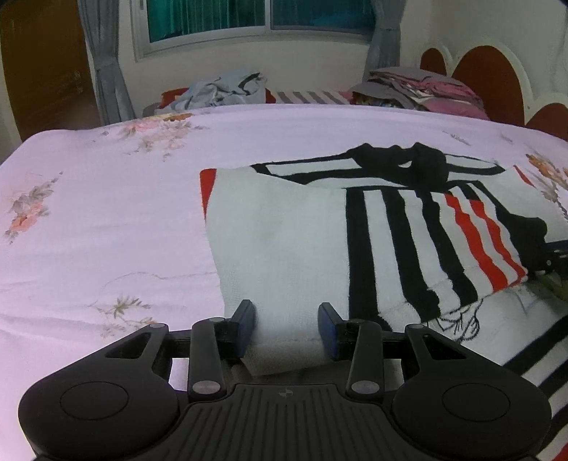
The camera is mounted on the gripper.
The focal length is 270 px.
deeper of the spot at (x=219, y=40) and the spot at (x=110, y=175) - the spot at (x=219, y=40)
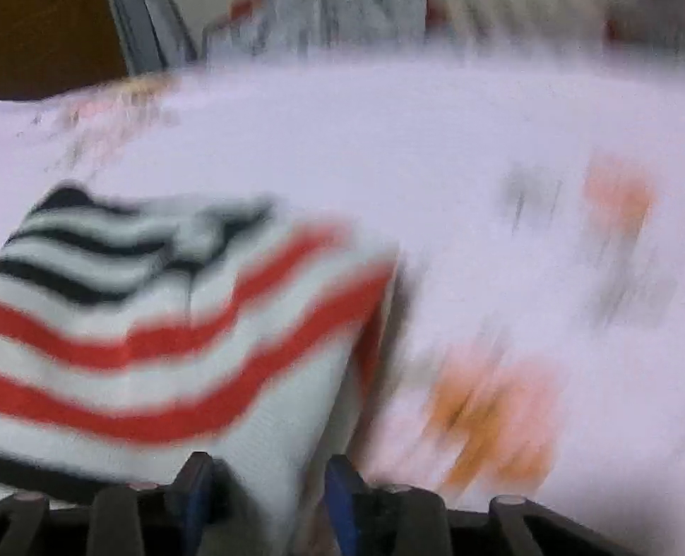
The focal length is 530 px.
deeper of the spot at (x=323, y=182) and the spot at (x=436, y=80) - the spot at (x=436, y=80)
